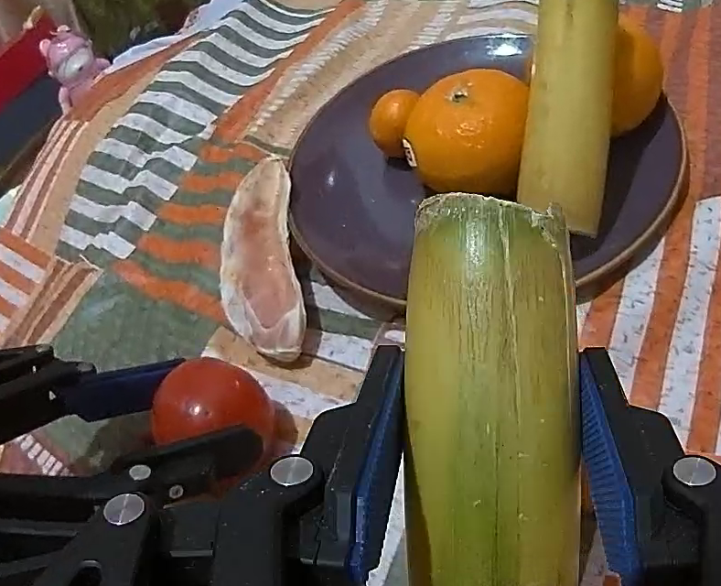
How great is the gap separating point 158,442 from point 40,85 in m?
1.05

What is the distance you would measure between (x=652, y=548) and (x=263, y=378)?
19.6 centimetres

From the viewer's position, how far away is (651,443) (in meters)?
0.08

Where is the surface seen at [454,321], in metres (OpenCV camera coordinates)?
(0.017, 0.005, 0.103)

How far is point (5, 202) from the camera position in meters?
0.78

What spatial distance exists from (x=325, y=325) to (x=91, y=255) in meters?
0.19

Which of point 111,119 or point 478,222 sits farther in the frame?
point 111,119

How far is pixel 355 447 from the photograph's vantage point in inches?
3.56

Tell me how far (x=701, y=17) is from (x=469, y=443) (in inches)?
12.82

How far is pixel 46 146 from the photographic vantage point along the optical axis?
1.479ft

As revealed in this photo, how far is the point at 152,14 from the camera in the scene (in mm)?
1363

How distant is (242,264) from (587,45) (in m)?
0.18

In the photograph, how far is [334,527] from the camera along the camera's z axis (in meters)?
0.08

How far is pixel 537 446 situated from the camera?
0.316ft

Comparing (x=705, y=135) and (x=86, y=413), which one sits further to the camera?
(x=705, y=135)

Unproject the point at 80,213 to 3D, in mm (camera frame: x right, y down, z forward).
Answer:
(-218, -53, 395)

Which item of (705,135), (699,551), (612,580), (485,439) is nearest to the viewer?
(699,551)

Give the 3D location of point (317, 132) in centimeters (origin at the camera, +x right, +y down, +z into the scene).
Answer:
(-2.5, -8.6, 30.1)

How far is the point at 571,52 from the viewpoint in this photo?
0.614 feet

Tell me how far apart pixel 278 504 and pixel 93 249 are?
323 millimetres

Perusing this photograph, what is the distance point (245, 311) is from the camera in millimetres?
248

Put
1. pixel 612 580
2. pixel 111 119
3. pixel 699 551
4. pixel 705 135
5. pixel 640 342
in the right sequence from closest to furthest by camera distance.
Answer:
pixel 699 551
pixel 612 580
pixel 640 342
pixel 705 135
pixel 111 119

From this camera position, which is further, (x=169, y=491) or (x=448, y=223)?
(x=169, y=491)
